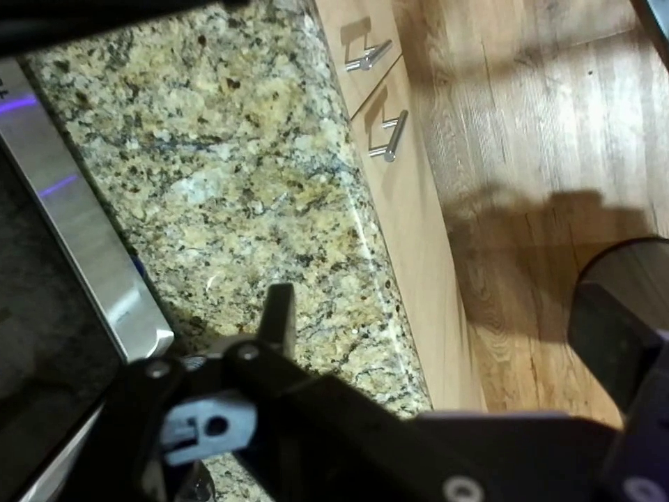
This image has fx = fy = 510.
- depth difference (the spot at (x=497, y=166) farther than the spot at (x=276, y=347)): 3.5ft
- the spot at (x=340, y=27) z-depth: 1.7ft
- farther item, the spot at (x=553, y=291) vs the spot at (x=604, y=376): the spot at (x=553, y=291)
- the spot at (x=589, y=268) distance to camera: 4.0ft
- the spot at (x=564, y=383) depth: 4.7ft
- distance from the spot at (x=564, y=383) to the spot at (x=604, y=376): 4.7ft
